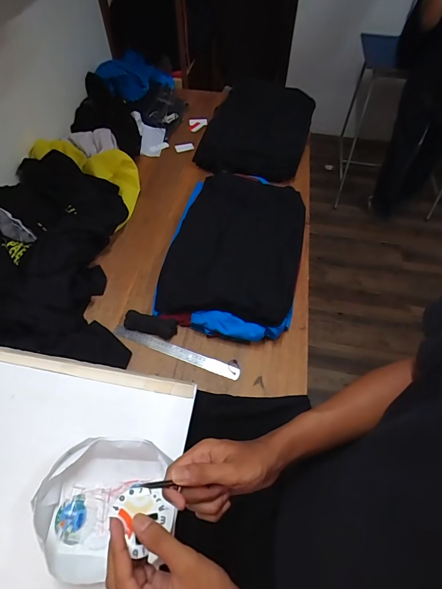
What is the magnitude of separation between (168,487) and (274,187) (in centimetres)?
95.2

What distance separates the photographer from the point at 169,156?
123.8 centimetres

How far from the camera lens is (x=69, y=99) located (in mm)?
1224

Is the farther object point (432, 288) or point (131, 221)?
point (432, 288)

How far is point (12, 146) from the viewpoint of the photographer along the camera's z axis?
1.011 meters

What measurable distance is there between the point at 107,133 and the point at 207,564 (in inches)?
48.89

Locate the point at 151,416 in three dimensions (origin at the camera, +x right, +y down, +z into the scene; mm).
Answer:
(-116, 205, 564)

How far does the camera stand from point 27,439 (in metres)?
0.536

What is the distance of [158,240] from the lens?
1017 mm

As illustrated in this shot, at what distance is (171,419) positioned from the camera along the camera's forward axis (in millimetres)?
563

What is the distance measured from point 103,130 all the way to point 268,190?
2.022ft

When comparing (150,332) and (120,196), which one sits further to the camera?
(120,196)

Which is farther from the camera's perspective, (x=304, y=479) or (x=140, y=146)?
(x=140, y=146)

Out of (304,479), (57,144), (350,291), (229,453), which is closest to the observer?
(229,453)

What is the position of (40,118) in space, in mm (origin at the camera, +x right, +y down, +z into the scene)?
(-596, -578, 1107)

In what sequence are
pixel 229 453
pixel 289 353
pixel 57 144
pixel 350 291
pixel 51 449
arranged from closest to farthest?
pixel 229 453
pixel 51 449
pixel 289 353
pixel 57 144
pixel 350 291

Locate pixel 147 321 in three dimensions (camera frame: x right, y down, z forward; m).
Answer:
(-0.183, 0.068, 0.836)

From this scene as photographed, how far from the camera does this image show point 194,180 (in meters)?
1.118

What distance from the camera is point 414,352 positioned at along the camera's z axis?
1.682 m

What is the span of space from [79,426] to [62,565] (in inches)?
6.99

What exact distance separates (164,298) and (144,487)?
1.596 feet

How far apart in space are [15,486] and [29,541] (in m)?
0.077

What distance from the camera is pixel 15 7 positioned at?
1006mm
